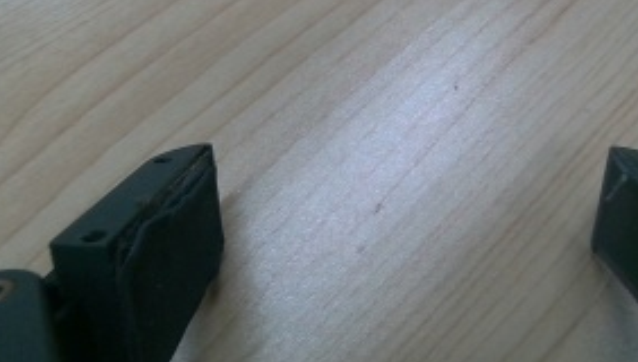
**Question:** Tell me how far into the scene pixel column 306, row 200 sits, measured from the camera.
a: 11 centimetres
b: 6 centimetres
**Answer:** a

**Question:** Looking at this photo, would you say pixel column 514, row 19 is nearer to the camera than pixel column 195, row 211?
a: No
b: Yes
**Answer:** a

**Question:** How far does the camera sit from pixel column 32, row 166?
a: 5 centimetres
b: 7 centimetres
c: 3 centimetres
d: 12 centimetres
**Answer:** d

**Question:** Say which is nearer to the lens: pixel column 630, row 288 or pixel column 440, row 164.
a: pixel column 440, row 164
b: pixel column 630, row 288
**Answer:** b

**Question:** distance from camera to pixel column 333, row 98?
a: 55 centimetres
b: 26 centimetres
c: 6 centimetres
d: 12 centimetres
**Answer:** d

